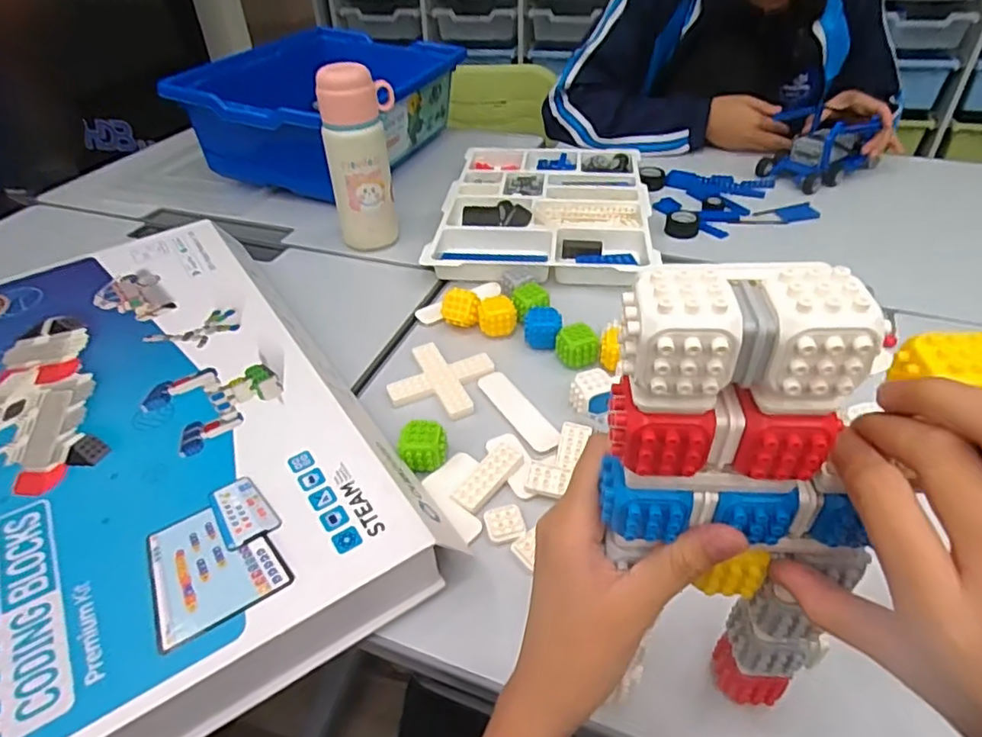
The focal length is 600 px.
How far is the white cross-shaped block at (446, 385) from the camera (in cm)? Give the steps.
Opposite edges: (386, 387), (473, 407)
Actual span: about 8.5 cm
Apparent span = sqrt((473 - 386)^2 + (407 - 387)^2) = 89 px
Distance = focal length * actual span / apparent span = 600 * 8.5 / 89 = 57.3 cm
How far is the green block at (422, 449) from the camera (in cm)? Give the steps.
Opposite edges: (422, 419), (422, 473)
Actual span: about 4.4 cm
Apparent span = 473 - 419 = 54 px
Distance = focal length * actual span / apparent span = 600 * 4.4 / 54 = 48.9 cm
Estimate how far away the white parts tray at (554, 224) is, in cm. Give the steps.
Opposite edges: (422, 250), (660, 258)
Actual span: about 32.1 cm
Apparent span = sqrt((660 - 422)^2 + (258 - 250)^2) = 238 px
Distance = focal length * actual span / apparent span = 600 * 32.1 / 238 = 80.9 cm
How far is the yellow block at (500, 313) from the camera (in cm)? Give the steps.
Opposite edges: (498, 294), (498, 338)
Actual span: about 4.5 cm
Apparent span = 338 - 294 = 44 px
Distance = focal length * actual span / apparent span = 600 * 4.5 / 44 = 61.4 cm
